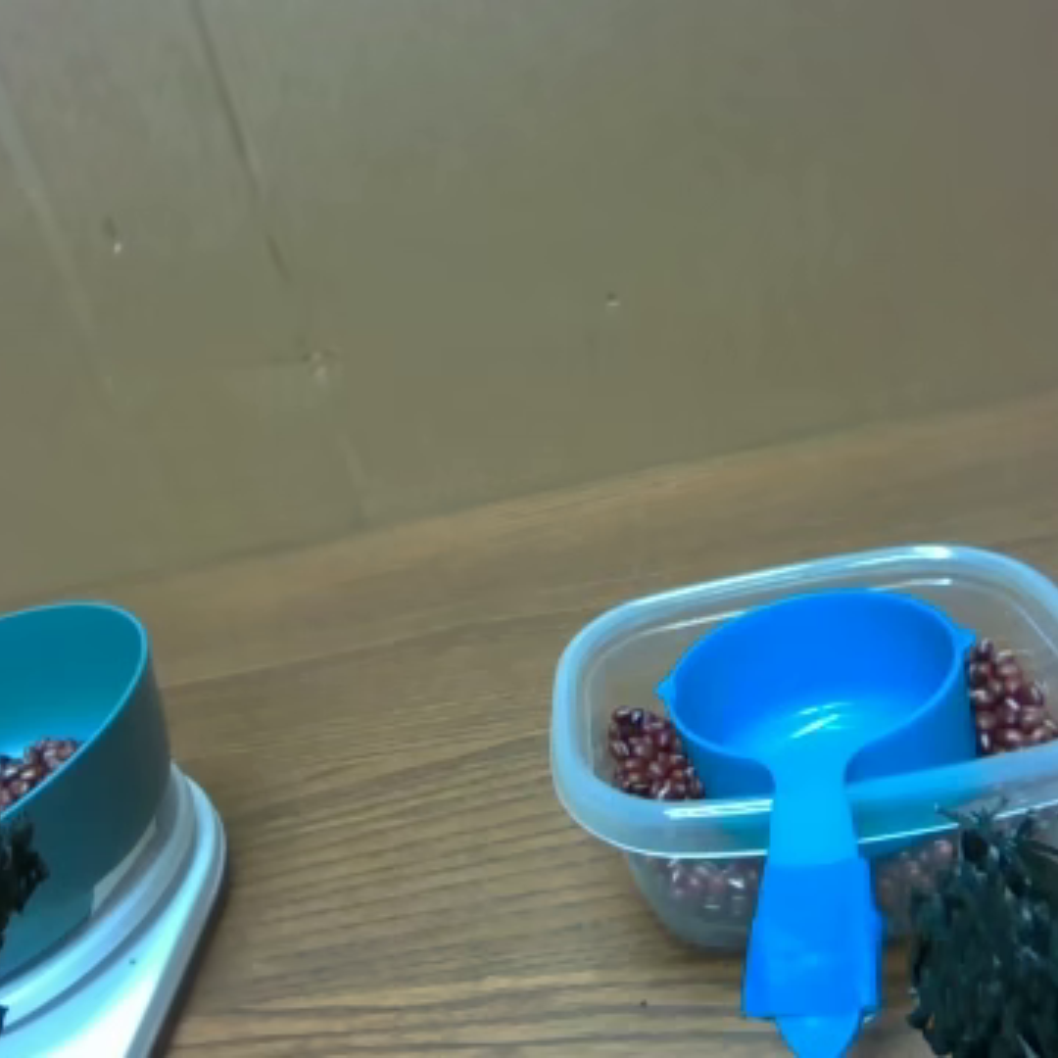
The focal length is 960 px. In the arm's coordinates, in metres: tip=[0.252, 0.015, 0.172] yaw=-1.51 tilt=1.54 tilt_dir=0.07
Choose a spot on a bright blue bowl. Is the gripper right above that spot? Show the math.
Bright blue bowl: at (39, 674)
Where the gripper would land: below the picture
Offset right in the picture ≈ -0.226 m
Offset up in the picture ≈ 0.264 m
Picture right, in the arm's axes = (cos(yaw), sin(yaw)) = (cos(-1.51), sin(-1.51)) = (0.061, -0.998)
Picture up, in the arm's axes = (-sin(yaw), cos(yaw)) = (0.998, 0.061)
Move = offset right × picture right + offset up × picture up = -0.226 × (0.061, -0.998) + 0.264 × (0.998, 0.061) = (0.250, 0.242) m
Target = tip + move = (0.252, 0.015) + (0.250, 0.242) = (0.502, 0.257) m
Length of the move = √(0.250² + 0.242²) = 0.348 m
Lined up (within 0.02 m)? 0.348 ≥ 0.02, so no
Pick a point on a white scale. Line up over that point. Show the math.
White scale: at (86, 1000)
Where the gripper would land: below the picture
Offset right in the picture ≈ -0.176 m
Offset up in the picture ≈ 0.137 m
Picture right, in the arm's axes = (cos(yaw), sin(yaw)) = (cos(-1.51), sin(-1.51)) = (0.061, -0.998)
Picture up, in the arm's axes = (-sin(yaw), cos(yaw)) = (0.998, 0.061)
Move = offset right × picture right + offset up × picture up = -0.176 × (0.061, -0.998) + 0.137 × (0.998, 0.061) = (0.126, 0.184) m
Target = tip + move = (0.252, 0.015) + (0.126, 0.184) = (0.378, 0.199) m
Length of the move = √(0.126² + 0.184²) = 0.223 m
Lined up already (within 0.02 m)? 0.223 ≥ 0.02, so no
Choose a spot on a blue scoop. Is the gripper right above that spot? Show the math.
Blue scoop: at (812, 695)
Where the gripper would land: below the picture
Offset right in the picture ≈ 0.077 m
Offset up in the picture ≈ 0.198 m
Picture right, in the arm's axes = (cos(yaw), sin(yaw)) = (cos(-1.51), sin(-1.51)) = (0.061, -0.998)
Picture up, in the arm's axes = (-sin(yaw), cos(yaw)) = (0.998, 0.061)
Move = offset right × picture right + offset up × picture up = 0.077 × (0.061, -0.998) + 0.198 × (0.998, 0.061) = (0.202, -0.065) m
Target = tip + move = (0.252, 0.015) + (0.202, -0.065) = (0.454, -0.050) m
Length of the move = √(0.202² + (-0.065)²) = 0.212 m
Lined up (within 0.02 m)? 0.212 ≥ 0.02, so no
